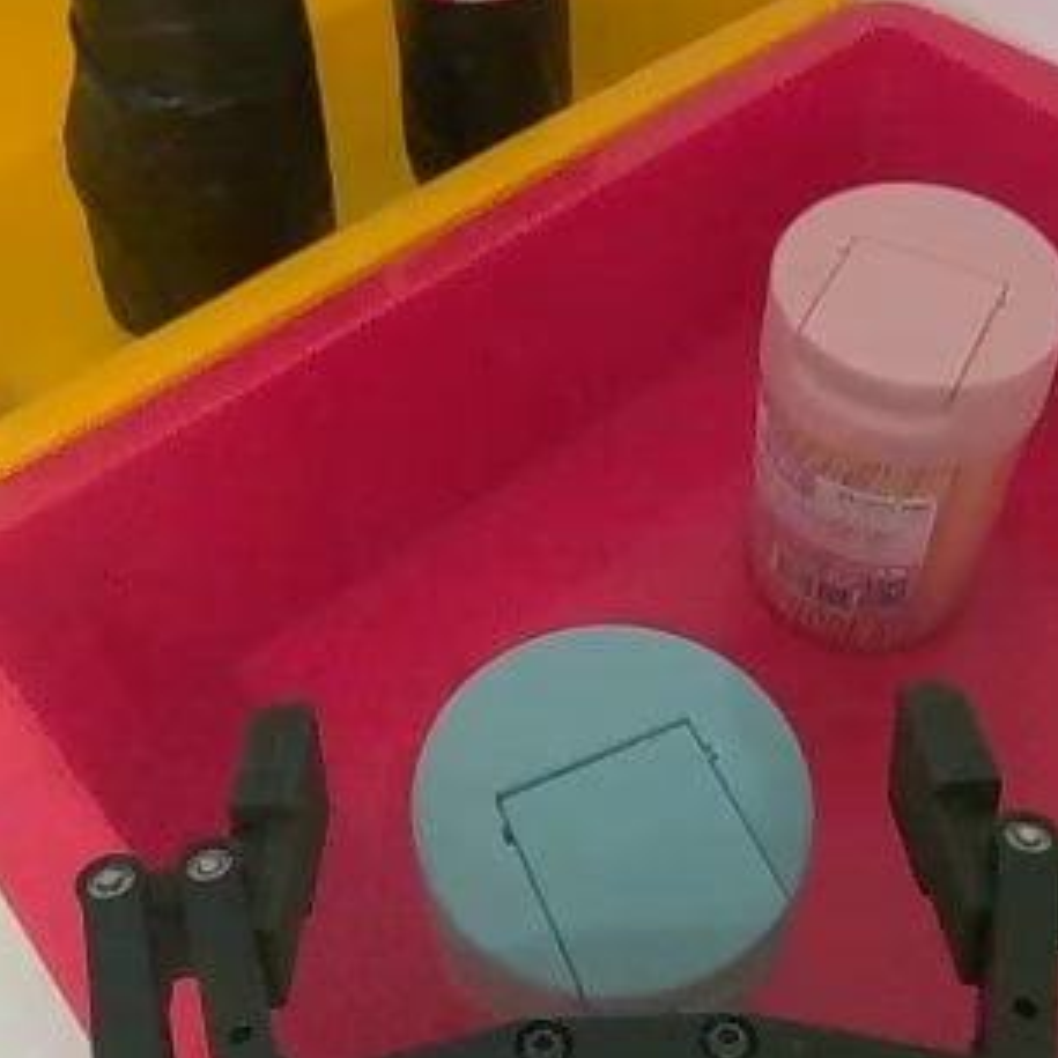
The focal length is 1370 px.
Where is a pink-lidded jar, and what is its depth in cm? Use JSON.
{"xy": [903, 414], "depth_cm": 21.7}
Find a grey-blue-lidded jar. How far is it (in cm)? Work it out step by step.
Position in the image: (612, 830)
Opposite edges: (414, 816), (809, 816)
Size in pixels = 809 - 414 = 395 px
Physical size ≈ 4.8 cm
Distance = focal length · physical size / size in pixels = 1370 · 4.8 / 395 = 16.6 cm
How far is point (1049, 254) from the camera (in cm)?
22.8
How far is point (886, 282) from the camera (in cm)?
22.6
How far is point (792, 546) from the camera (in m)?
0.258
